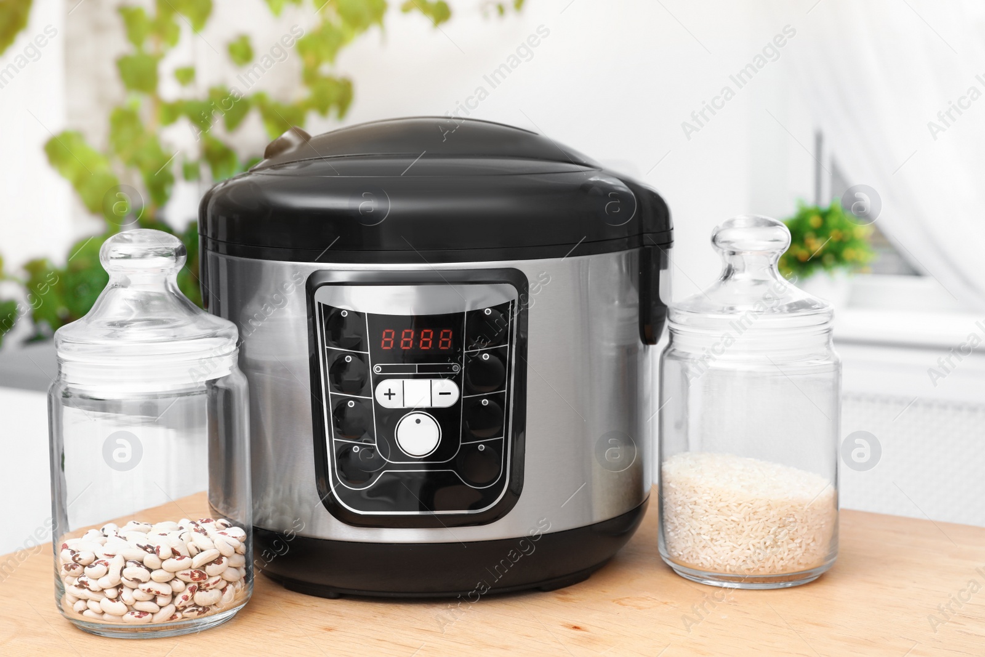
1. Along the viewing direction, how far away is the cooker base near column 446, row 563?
80.4 cm
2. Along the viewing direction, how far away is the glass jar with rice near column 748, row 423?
85.0 cm
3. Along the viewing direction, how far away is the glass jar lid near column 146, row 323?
77.9 cm
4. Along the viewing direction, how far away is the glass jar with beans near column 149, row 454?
78.5 cm
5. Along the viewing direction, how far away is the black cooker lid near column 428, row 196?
78.3 cm
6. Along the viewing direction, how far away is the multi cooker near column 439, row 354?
78.9 cm
